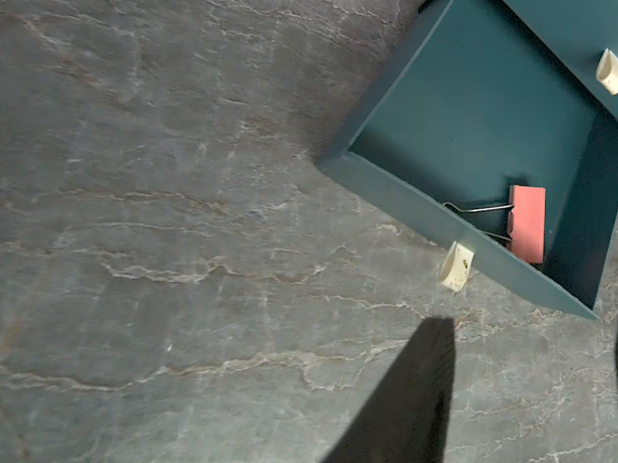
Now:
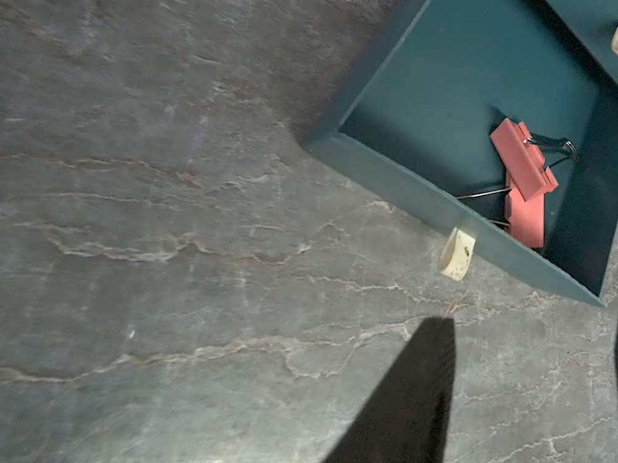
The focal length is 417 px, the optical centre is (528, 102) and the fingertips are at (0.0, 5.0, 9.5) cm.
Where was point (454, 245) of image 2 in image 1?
[453, 258]
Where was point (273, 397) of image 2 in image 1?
[292, 408]
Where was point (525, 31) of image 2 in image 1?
[522, 61]
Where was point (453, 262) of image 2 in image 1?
[452, 273]
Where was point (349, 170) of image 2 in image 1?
[358, 188]
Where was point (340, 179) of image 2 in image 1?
[351, 204]
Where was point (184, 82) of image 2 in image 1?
[215, 122]
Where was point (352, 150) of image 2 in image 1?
[360, 167]
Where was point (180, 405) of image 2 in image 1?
[210, 413]
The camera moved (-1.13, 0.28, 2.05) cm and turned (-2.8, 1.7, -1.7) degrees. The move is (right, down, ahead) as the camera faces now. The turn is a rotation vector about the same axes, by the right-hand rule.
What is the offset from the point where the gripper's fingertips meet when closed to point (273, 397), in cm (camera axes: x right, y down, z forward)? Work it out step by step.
Match in image 1: (292, 408)
Lens distortion: small, but non-square pixels can throw off triangulation
Depth by eye ≈ 18.8 cm
Right of the camera ≈ -11.6 cm
Down from the camera ≈ 12.6 cm
Offset = (right, down, depth) - fingertips = (-11.6, 12.6, 18.8) - (0.0, 5.0, 9.5) = (-11.6, 7.6, 9.3) cm
Between the fingers? no
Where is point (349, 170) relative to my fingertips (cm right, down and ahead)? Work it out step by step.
Match in image 1: (358, 188)
Lens distortion: small
Without the rotation = (358, 188) rotated by (2.8, -1.7, 1.7) degrees = (343, 163)
Disparity in y = 163 - 170 = -7 px, too small to triangulate
Depth by eye ≈ 20.9 cm
Right of the camera ≈ -9.0 cm
Down from the camera ≈ 3.2 cm
Offset = (right, down, depth) - fingertips = (-9.0, 3.2, 20.9) - (0.0, 5.0, 9.5) = (-9.0, -1.8, 11.4) cm
Between the fingers? no
